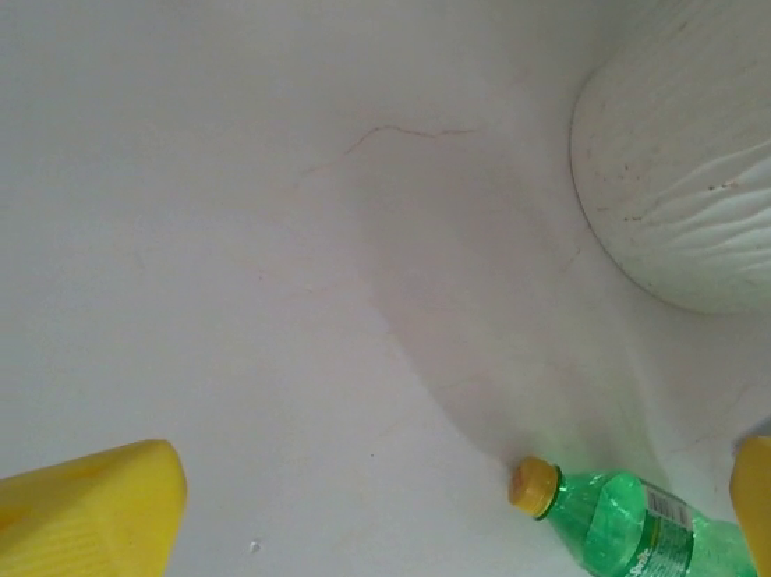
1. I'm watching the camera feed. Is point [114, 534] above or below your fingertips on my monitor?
Below
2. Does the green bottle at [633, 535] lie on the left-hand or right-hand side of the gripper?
Right
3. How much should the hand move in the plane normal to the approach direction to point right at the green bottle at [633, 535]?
9.6 centimetres right, 18.1 centimetres down
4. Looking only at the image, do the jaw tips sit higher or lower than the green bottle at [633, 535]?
Higher
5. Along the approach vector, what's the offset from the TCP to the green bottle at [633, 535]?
Around 12.8 centimetres
